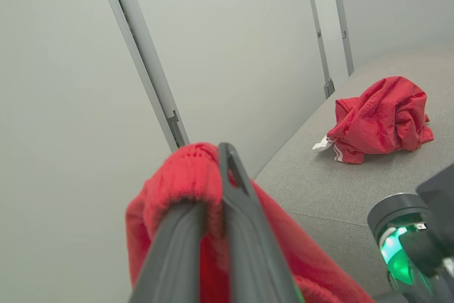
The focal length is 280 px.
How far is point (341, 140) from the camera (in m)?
0.546
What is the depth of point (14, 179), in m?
0.510
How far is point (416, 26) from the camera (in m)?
1.201
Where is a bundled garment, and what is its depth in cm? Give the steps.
Location: (379, 118)
Endpoints: (362, 92), (378, 154)
Size in the image = √((378 - 362)² + (154 - 92)²) = 64 px
Physical size ≈ 11.2 cm
Distance from the camera = focal length · physical size / size in the image = 280 · 11.2 / 64 = 49.0 cm
